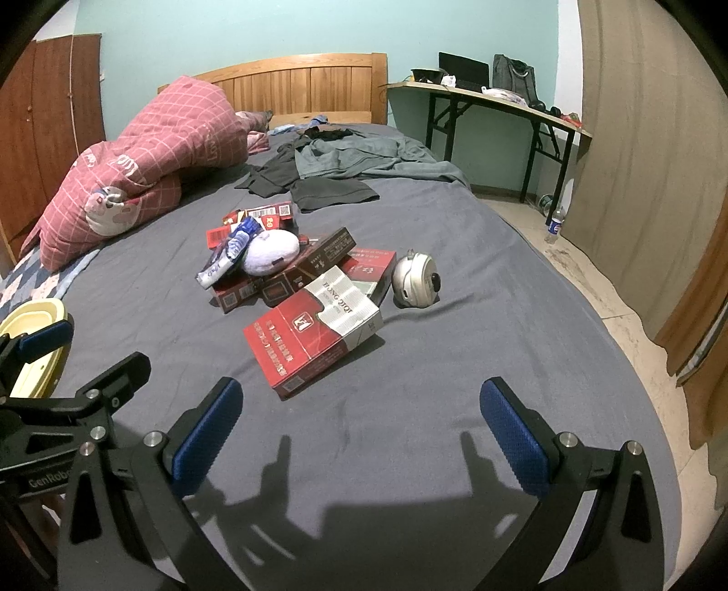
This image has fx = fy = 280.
(1) Not the pixel distance, the real one: how far is point column 251, row 258 from point column 510, row 137 (inches)? No need to be exact.
Solution: 77 inches
(2) Could you work out the distance between point column 529, row 138 and point column 284, row 92 (inches)? No need to be exact.
Solution: 64 inches
(3) Tell me the distance from the viewpoint to point column 529, row 138. Answer in inches. No need to be exact.
Solution: 56 inches
(4) So how far is point column 149, row 266 from point column 331, row 294 (inches)? No need to be exact.
Solution: 12 inches
